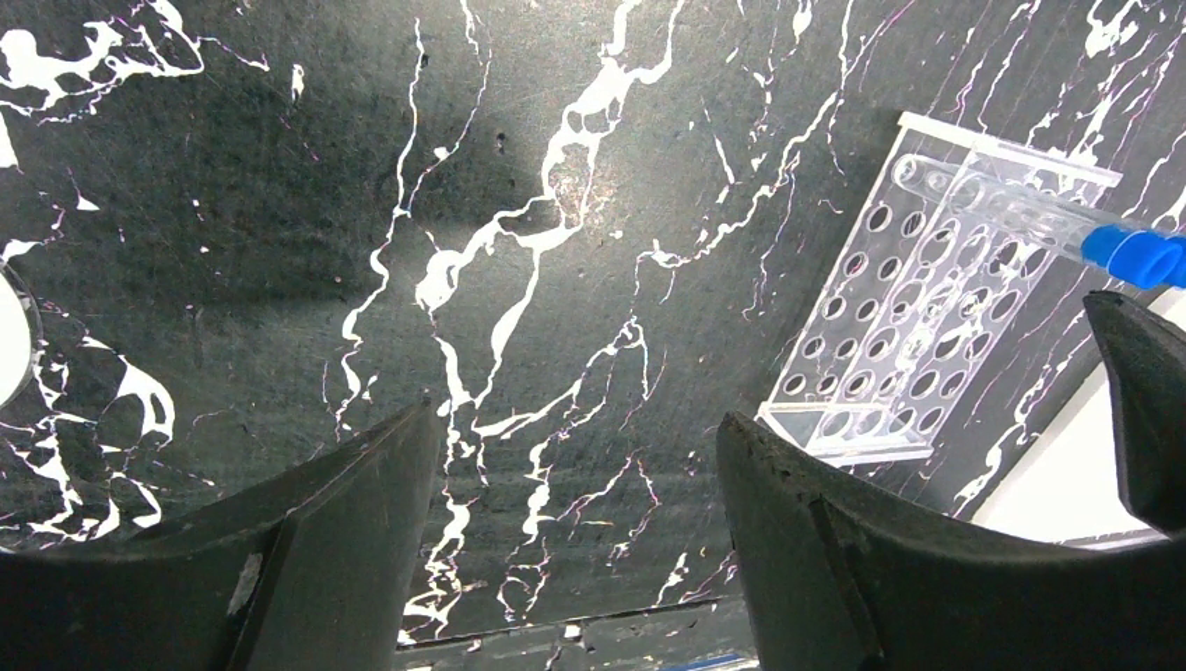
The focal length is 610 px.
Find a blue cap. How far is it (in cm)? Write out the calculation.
Location: (1139, 257)
Edges: (1119, 278), (1142, 230)
Size in pixels = sqrt((1142 - 1119)^2 + (278 - 230)^2) = 53 px
Actual size: about 1.3 cm
Depth = focal length * actual size / size in pixels = 610 * 1.3 / 53 = 15.0 cm
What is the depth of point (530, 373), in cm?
21.2
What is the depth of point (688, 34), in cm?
16.6
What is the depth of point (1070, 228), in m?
0.165
